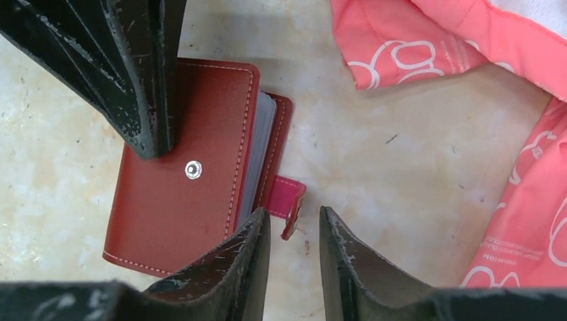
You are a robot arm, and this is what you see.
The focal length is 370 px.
Q: Estimate the distance between the camera and the spot at x=564, y=192.
A: From the viewpoint of this photo, the spot at x=564, y=192 is 161 mm away.
Q: How far is the spot at x=370, y=176 from me, looking through this camera?
A: The distance between the camera and the spot at x=370, y=176 comes out to 191 mm.
Q: Report the depth value at the spot at x=203, y=159.
A: From where the picture was taken, the spot at x=203, y=159 is about 173 mm away.
Q: Depth estimate for the spot at x=83, y=88, please.
A: The estimated depth of the spot at x=83, y=88 from the camera is 159 mm.
Q: Is the spot at x=79, y=109 or the spot at x=188, y=131 the nearer one?
A: Of the spot at x=79, y=109 and the spot at x=188, y=131, the camera is closer to the spot at x=188, y=131.
Q: quick q: the spot at x=413, y=320 under 61 mm from the cam? Yes or no?
A: yes
Q: Determine the distance from the spot at x=79, y=109 to the spot at x=370, y=176.
A: The distance separating the spot at x=79, y=109 and the spot at x=370, y=176 is roughly 167 mm.
